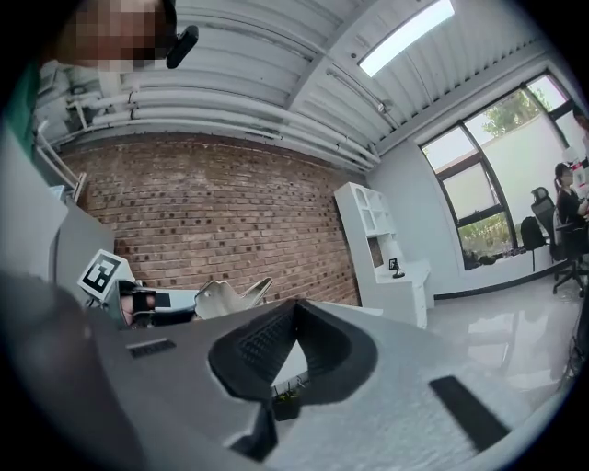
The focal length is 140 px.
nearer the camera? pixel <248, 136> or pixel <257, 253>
pixel <257, 253>
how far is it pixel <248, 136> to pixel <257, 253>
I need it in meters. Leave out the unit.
1.326
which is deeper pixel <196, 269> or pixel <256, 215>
pixel <256, 215>
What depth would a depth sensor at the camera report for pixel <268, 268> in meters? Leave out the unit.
1.077
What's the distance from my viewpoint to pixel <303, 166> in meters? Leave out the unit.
1.686
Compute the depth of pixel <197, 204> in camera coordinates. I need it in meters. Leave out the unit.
0.929
